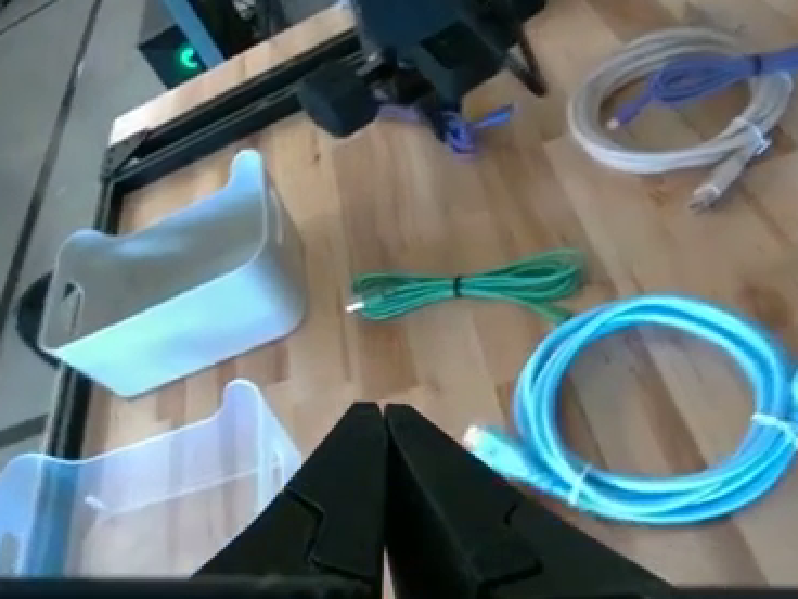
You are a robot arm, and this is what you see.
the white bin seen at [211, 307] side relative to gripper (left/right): Left
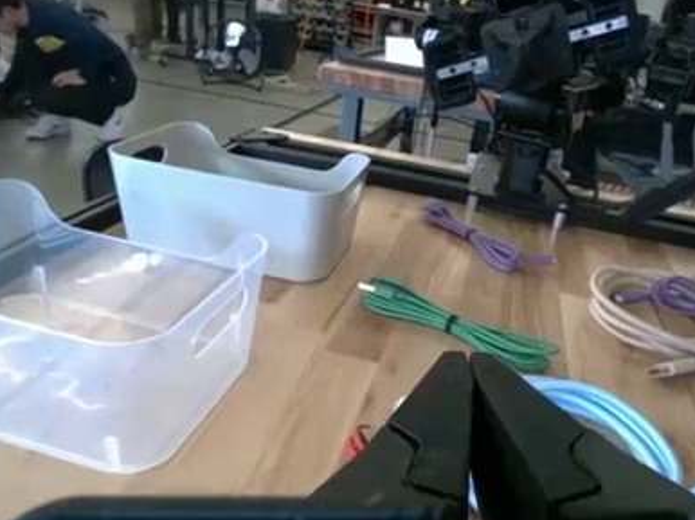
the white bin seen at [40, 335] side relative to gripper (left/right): Left
